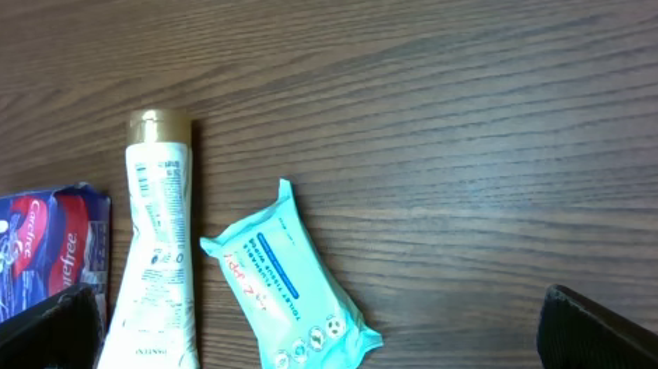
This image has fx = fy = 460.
Question: With image rows numbered from the top starting at zero, is the row number of the purple pack at (30, 249) smaller than that of the pale green printed packet at (315, 336)?
Answer: yes

Question: Would pushing the white tube at (147, 368) to the left, as seen from the camera, move it toward the purple pack at (30, 249)?
Answer: yes

Question: If the photo were cut along a vertical line running between the white tube at (147, 368) and the purple pack at (30, 249), which piece would hold the white tube at (147, 368), the right or left one?
Answer: right

